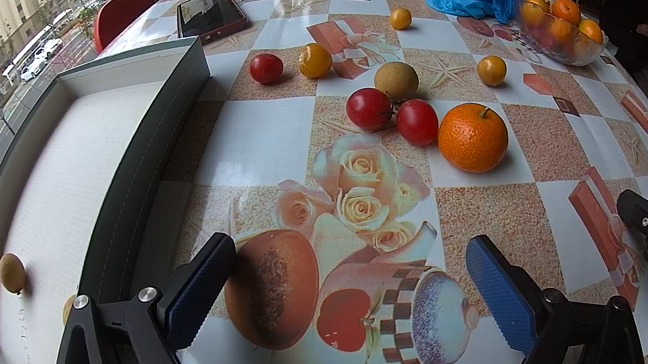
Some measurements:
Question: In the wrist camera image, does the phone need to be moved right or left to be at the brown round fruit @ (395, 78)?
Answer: right

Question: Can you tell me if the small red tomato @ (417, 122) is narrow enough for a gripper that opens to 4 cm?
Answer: yes

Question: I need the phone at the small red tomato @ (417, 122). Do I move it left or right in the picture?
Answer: right

